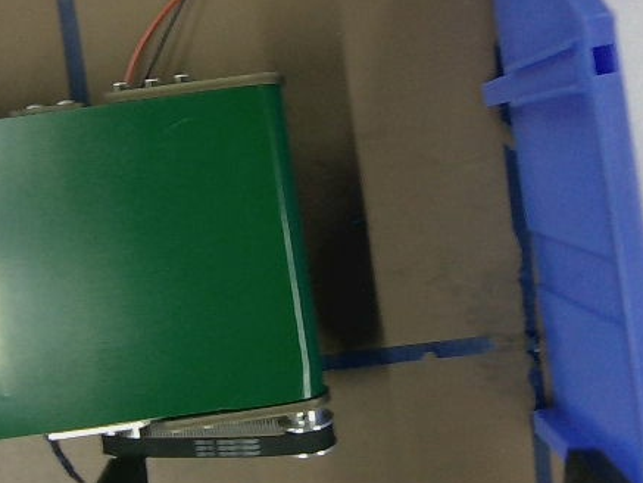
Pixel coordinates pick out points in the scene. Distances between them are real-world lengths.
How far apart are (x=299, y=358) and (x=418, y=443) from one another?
4.88 inches

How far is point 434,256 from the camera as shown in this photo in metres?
0.396

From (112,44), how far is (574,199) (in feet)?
0.834

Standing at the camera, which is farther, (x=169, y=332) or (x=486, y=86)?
(x=486, y=86)

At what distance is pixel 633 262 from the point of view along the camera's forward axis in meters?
0.258

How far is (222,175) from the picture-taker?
1.035ft

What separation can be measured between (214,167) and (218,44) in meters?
0.097

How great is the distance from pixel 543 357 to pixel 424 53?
18.8cm

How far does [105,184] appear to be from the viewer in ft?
1.027

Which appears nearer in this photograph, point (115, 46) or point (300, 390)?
point (300, 390)

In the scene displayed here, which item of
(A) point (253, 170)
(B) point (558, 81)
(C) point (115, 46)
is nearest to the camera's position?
(B) point (558, 81)

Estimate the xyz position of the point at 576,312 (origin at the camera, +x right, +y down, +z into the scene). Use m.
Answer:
(0.124, 0.035, 0.339)

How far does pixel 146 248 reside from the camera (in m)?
0.318

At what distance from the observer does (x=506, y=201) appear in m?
0.394

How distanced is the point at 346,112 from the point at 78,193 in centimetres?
15.3

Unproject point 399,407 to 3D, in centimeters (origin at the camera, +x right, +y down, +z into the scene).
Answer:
(4.6, 9.7, 40.5)

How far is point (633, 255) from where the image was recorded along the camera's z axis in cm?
25.7

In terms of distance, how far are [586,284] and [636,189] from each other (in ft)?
0.245

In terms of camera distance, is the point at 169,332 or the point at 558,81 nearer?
the point at 558,81

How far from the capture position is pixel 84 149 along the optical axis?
0.311 metres

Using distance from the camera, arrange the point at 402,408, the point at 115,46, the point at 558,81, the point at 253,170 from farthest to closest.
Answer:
the point at 402,408, the point at 115,46, the point at 253,170, the point at 558,81

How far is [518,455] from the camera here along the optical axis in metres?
0.412

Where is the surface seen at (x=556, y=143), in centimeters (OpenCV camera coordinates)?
(10.6, -4.4, 31.1)
